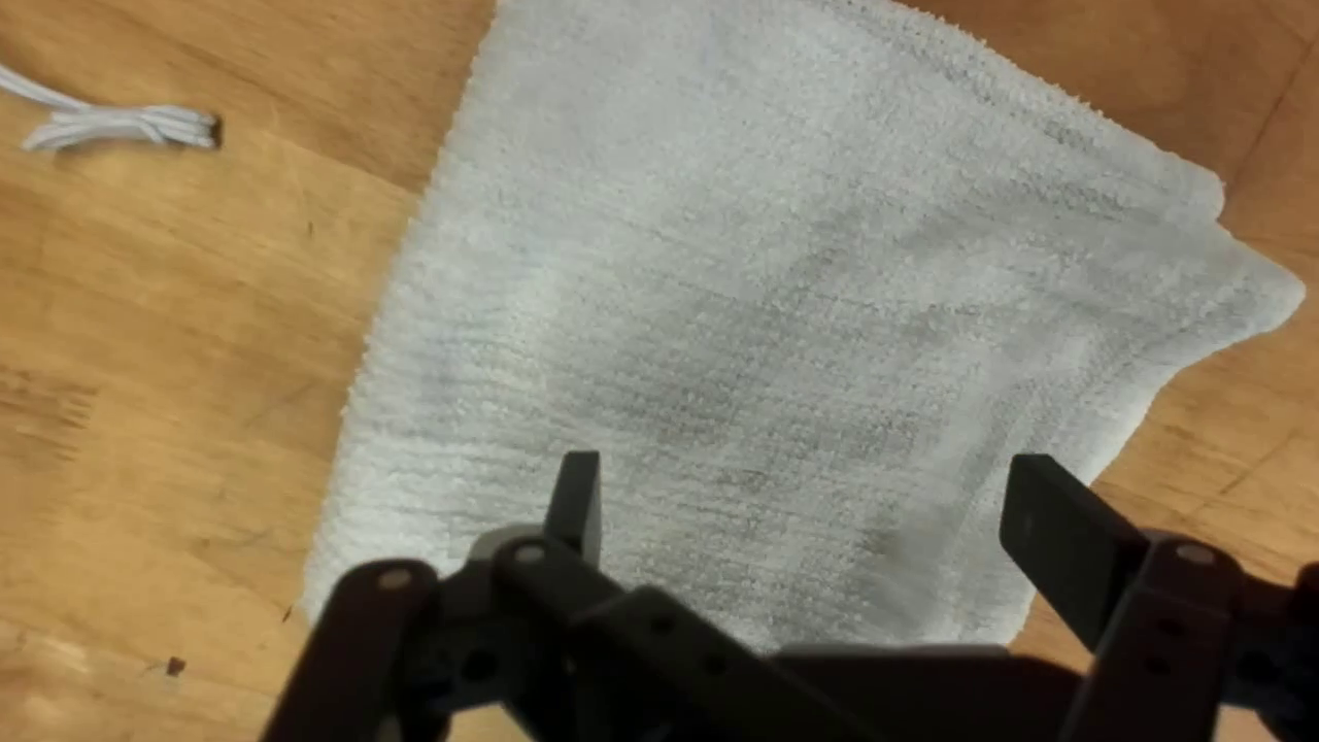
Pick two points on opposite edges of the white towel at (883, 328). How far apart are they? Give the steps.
True size ≈ 20.7 cm
Endpoints: (385, 291), (1210, 353)
Apparent size = √((1210 − 385)² + (353 − 291)²) = 827 px
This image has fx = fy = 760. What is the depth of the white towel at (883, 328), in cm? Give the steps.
Depth = focal length × true size ÷ apparent size = 760 × 20.7 ÷ 827 = 19.0 cm
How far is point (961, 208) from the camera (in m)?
0.194
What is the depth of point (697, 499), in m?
0.215
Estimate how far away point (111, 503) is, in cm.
20.5
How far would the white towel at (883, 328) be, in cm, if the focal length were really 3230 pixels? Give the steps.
Depth = focal length × true size ÷ apparent size = 3230 × 20.7 ÷ 827 = 80.8 cm
